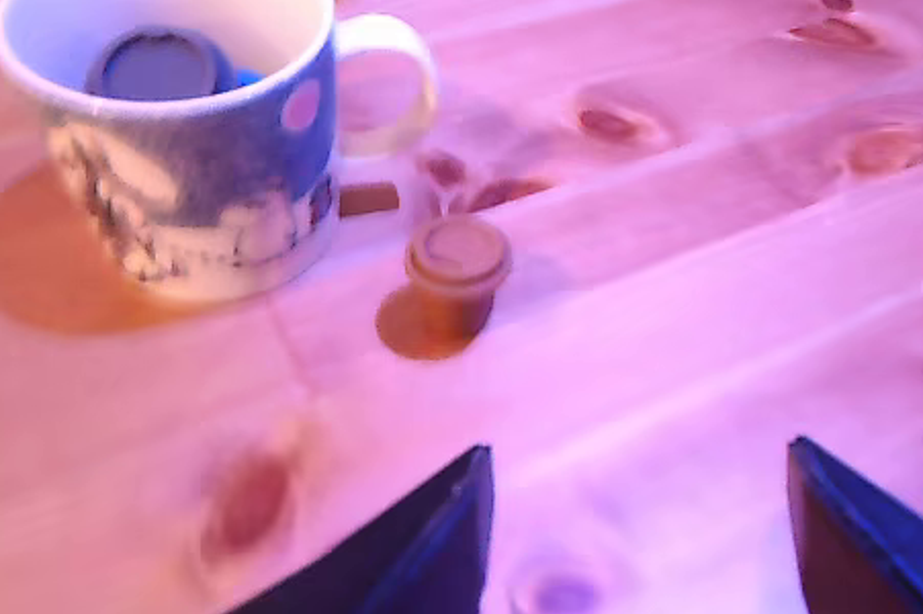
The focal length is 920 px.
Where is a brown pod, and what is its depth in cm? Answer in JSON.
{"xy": [459, 256], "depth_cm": 26.3}
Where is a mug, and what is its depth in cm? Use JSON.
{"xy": [209, 191], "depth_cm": 24.0}
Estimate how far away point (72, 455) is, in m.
0.242
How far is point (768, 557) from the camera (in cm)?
24.7
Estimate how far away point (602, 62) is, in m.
0.382
